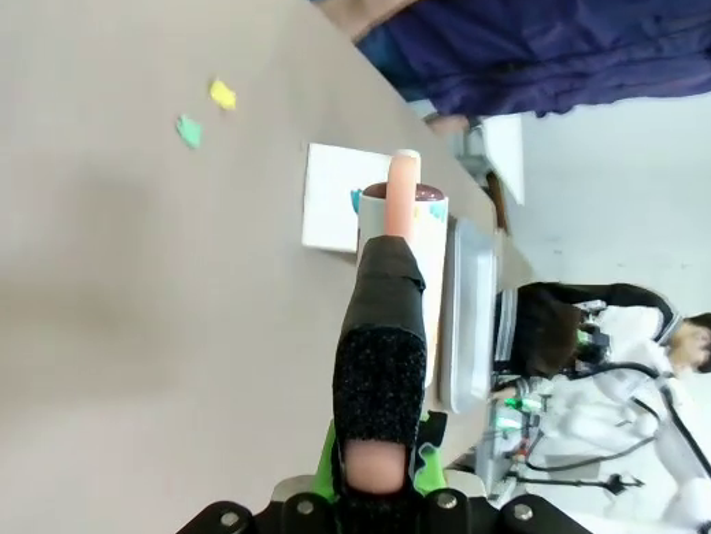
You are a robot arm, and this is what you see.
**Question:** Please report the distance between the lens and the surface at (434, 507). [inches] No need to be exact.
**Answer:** 4 inches.

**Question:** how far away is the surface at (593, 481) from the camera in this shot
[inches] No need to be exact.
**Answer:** 90 inches.

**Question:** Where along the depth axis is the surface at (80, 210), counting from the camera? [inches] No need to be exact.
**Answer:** 10 inches.

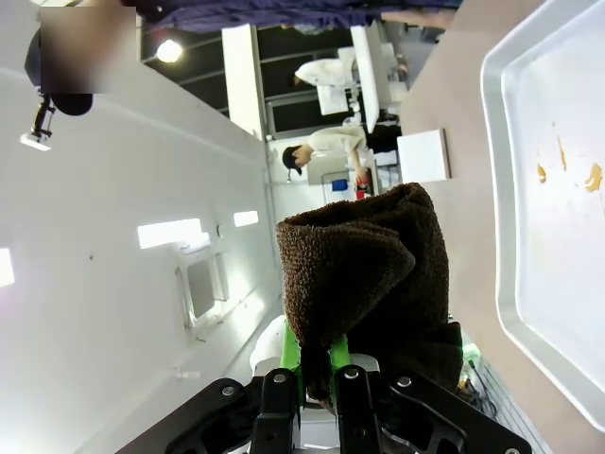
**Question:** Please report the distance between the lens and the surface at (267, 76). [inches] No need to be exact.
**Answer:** 260 inches.

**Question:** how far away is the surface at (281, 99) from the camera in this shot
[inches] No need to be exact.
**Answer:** 265 inches.

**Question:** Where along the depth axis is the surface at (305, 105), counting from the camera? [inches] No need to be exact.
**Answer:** 262 inches.

